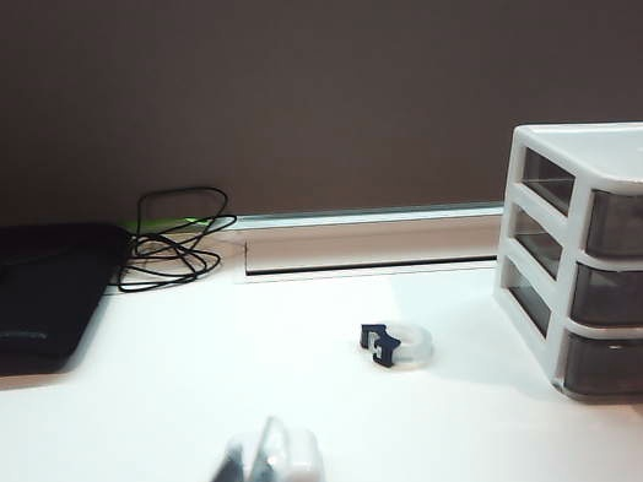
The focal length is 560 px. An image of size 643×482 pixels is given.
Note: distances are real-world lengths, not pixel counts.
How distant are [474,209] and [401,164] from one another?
4.63 inches

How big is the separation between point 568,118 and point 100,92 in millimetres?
558

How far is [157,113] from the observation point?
2.135 ft

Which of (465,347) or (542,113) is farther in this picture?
(542,113)

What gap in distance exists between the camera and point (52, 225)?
0.647 meters

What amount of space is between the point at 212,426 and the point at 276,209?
15.04 inches

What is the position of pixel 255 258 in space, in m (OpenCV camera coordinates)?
(-0.073, 0.019, 0.616)

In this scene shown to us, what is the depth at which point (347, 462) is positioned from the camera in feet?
1.100

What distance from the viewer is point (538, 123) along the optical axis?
2.271 ft

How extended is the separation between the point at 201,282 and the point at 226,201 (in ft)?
0.558

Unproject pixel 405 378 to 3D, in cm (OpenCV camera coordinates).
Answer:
(6.2, 10.2, 41.3)

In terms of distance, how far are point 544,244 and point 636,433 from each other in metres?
0.147

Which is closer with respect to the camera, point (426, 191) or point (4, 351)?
point (4, 351)

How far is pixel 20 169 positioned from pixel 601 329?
637mm

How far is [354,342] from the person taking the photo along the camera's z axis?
456mm

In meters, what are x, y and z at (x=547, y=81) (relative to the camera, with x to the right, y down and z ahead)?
(0.267, -0.188, 0.673)

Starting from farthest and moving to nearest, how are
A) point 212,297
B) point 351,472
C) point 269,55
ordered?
1. point 269,55
2. point 212,297
3. point 351,472

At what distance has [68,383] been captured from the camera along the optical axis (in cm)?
40.9

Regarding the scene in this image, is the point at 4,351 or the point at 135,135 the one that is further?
the point at 135,135

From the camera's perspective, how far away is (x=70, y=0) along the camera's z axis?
595 mm

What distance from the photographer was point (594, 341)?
1.224 feet

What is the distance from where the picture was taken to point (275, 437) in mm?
333

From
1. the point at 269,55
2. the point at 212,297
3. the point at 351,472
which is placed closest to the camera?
the point at 351,472
